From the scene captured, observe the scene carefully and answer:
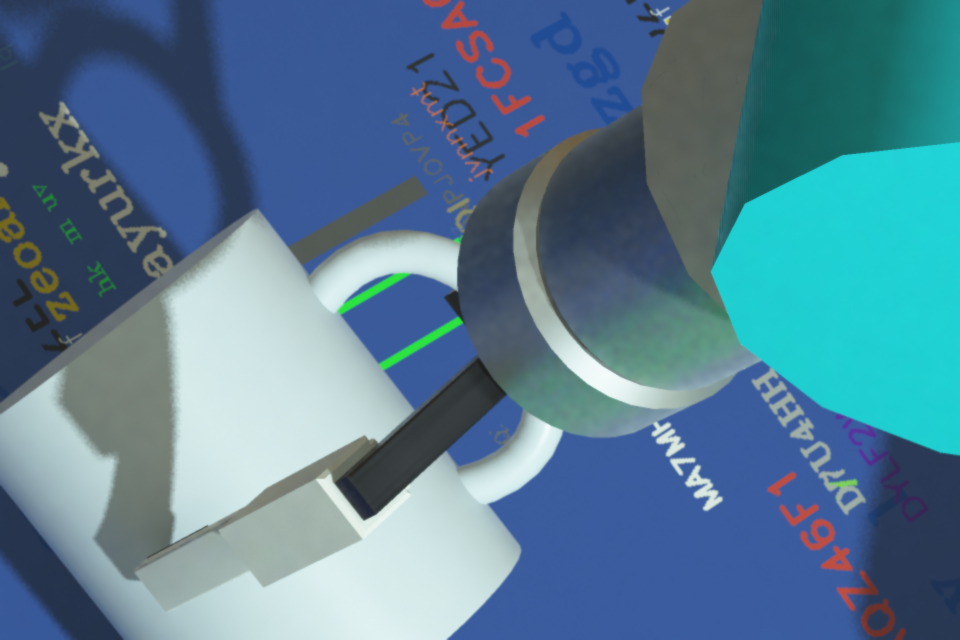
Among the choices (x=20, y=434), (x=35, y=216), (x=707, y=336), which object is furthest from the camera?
(x=35, y=216)

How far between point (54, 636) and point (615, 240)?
28.4 centimetres

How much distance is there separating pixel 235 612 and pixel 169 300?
6.9 cm

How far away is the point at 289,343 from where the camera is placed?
0.758m

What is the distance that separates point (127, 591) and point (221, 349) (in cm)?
5.9

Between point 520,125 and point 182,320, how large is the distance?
0.242m

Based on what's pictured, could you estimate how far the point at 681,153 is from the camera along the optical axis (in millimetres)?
586

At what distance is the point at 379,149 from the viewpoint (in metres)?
0.950

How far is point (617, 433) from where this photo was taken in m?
0.674

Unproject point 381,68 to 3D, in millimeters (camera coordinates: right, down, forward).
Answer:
(-27, -70, 960)

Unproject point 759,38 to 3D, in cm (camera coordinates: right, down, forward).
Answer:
(4.5, -4.5, 55.5)

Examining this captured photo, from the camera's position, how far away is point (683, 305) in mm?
621

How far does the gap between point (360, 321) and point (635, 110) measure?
0.976ft

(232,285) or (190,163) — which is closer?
(232,285)

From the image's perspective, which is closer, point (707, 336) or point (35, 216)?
point (707, 336)

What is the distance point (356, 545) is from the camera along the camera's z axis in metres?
0.753

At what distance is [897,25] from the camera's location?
0.511 m

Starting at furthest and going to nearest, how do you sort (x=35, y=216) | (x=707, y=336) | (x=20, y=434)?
(x=35, y=216)
(x=20, y=434)
(x=707, y=336)

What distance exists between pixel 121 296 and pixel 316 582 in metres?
0.175

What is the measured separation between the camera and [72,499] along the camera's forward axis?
75.6 centimetres

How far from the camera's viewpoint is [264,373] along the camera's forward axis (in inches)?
29.60

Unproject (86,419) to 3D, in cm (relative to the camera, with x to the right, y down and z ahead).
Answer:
(-8.5, 2.1, 74.6)
